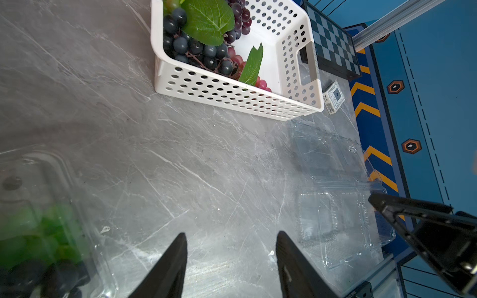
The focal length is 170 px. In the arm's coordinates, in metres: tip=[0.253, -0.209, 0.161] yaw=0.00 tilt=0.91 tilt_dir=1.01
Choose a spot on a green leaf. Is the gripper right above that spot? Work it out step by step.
Green leaf: pixel (211, 20)
Spot straight below the gripper: (168, 216)
Offset right in the picture ≈ 0.014 m
Offset up in the picture ≈ 0.235 m
Picture right, in the arm's axes = (cos(yaw), sin(yaw)) = (cos(0.00), sin(0.00)) = (1.000, 0.000)
Picture up, in the arm's axes = (-sin(yaw), cos(yaw)) = (0.000, 1.000)
Move = offset right × picture right + offset up × picture up = 0.014 × (1.000, 0.000) + 0.235 × (0.000, 1.000) = (0.014, 0.235) m
Target = tip + move = (0.253, -0.209) + (0.014, 0.235) = (0.267, 0.026) m
Length of the move = √(0.014² + 0.235²) = 0.235 m
Lined up (within 0.02 m)? 0.235 ≥ 0.02, so no
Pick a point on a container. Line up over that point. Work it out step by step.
Container: pixel (50, 247)
Spot straight below the gripper: (168, 216)
Offset right in the picture ≈ -0.102 m
Offset up in the picture ≈ -0.020 m
Picture right, in the arm's axes = (cos(yaw), sin(yaw)) = (cos(0.00), sin(0.00)) = (1.000, 0.000)
Picture up, in the arm's axes = (-sin(yaw), cos(yaw)) = (0.000, 1.000)
Move = offset right × picture right + offset up × picture up = -0.102 × (1.000, 0.000) + (-0.020) × (0.000, 1.000) = (-0.102, -0.020) m
Target = tip + move = (0.253, -0.209) + (-0.102, -0.020) = (0.151, -0.229) m
Length of the move = √((-0.102)² + (-0.020)²) = 0.104 m
Lined up before the move (within 0.02 m)? 0.104 ≥ 0.02, so no
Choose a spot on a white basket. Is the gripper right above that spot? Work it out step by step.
White basket: pixel (280, 27)
Spot straight below the gripper: (168, 216)
Offset right in the picture ≈ 0.193 m
Offset up in the picture ≈ 0.360 m
Picture right, in the arm's axes = (cos(yaw), sin(yaw)) = (cos(0.00), sin(0.00)) = (1.000, 0.000)
Picture up, in the arm's axes = (-sin(yaw), cos(yaw)) = (0.000, 1.000)
Move = offset right × picture right + offset up × picture up = 0.193 × (1.000, 0.000) + 0.360 × (0.000, 1.000) = (0.193, 0.360) m
Target = tip + move = (0.253, -0.209) + (0.193, 0.360) = (0.446, 0.151) m
Length of the move = √(0.193² + 0.360²) = 0.408 m
Lined up (within 0.02 m)? 0.408 ≥ 0.02, so no
